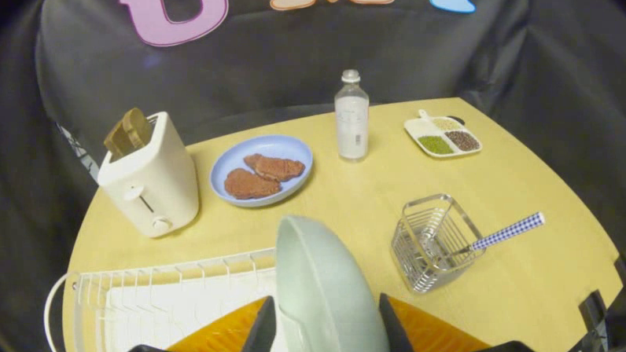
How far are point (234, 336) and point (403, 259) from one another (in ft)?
0.869

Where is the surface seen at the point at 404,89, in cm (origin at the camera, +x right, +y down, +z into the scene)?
(29.8, -34.2, 78.3)

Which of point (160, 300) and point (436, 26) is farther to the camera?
point (436, 26)

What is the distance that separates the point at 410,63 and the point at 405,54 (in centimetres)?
4.1

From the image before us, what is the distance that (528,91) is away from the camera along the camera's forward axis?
0.717 metres

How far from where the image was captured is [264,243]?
383 millimetres

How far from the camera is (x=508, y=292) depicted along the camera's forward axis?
25.6 cm

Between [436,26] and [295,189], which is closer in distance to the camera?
[295,189]

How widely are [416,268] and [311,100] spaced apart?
26.35 inches

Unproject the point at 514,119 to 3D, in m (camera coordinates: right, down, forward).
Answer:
(0.860, -0.313, 0.841)

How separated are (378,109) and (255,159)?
15.40 inches

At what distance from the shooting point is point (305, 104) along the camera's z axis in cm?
79.8

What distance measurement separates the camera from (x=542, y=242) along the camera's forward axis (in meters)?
0.308

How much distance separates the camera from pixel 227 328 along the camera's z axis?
0.094 metres

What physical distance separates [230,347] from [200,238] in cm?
36.2

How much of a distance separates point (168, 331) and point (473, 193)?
583mm

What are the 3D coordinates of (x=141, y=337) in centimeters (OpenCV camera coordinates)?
(-27.5, 27.0, 24.9)

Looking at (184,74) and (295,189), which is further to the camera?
(184,74)

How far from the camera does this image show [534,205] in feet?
1.229

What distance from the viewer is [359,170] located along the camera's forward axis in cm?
49.8

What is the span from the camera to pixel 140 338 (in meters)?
0.248

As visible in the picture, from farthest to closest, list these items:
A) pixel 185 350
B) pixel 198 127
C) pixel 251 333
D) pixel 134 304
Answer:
pixel 198 127
pixel 134 304
pixel 251 333
pixel 185 350

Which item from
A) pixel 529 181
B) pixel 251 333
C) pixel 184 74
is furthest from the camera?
pixel 184 74
